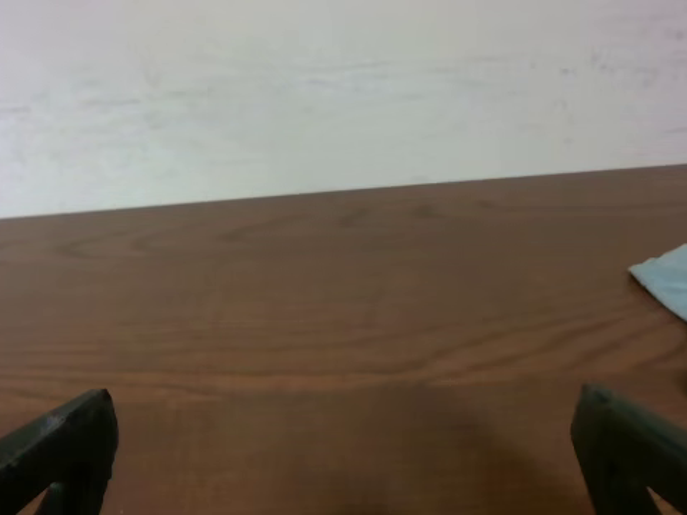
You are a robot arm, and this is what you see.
<question>So how far away from us is the white wall at (315, 86) in this picture (centimetres)? Leave out the unit.</question>
<answer>52.8</answer>
<question>So how far away from us is point (442, 282) in this picture (centimetres)? Leave out the unit.</question>
<answer>41.5</answer>
<question>How far is point (322, 138) from me, looking through this camera (centimetres)? Leave out the unit.</question>
<answer>55.8</answer>
